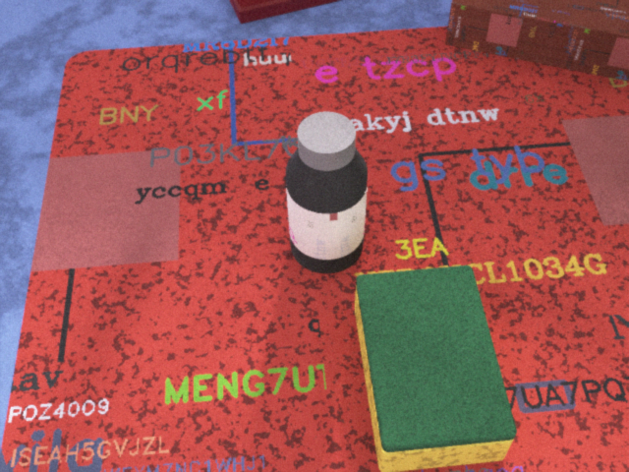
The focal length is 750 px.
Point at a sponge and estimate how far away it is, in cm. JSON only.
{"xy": [430, 370], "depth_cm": 37.5}
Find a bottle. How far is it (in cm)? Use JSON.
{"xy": [326, 195], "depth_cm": 39.6}
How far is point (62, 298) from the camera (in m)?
0.44
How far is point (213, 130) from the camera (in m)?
0.53
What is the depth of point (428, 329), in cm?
38.8
